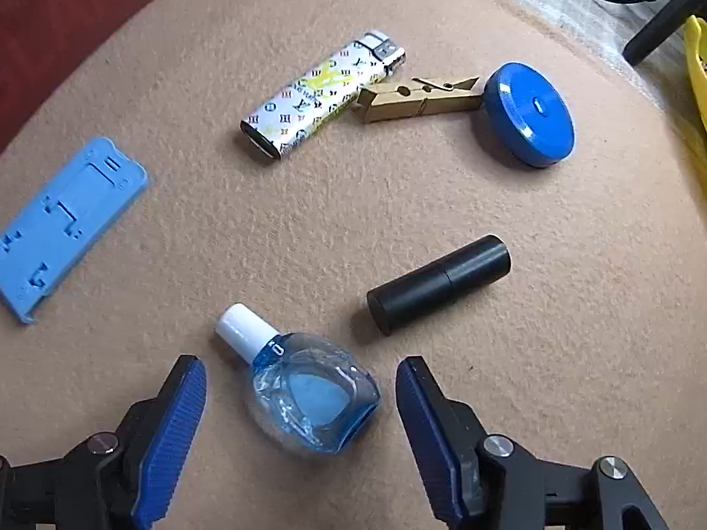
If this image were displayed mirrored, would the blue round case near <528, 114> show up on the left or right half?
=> left
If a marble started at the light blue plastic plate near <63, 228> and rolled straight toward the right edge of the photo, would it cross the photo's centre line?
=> yes
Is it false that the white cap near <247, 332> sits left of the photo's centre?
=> no
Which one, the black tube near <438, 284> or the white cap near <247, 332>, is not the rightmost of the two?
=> the white cap
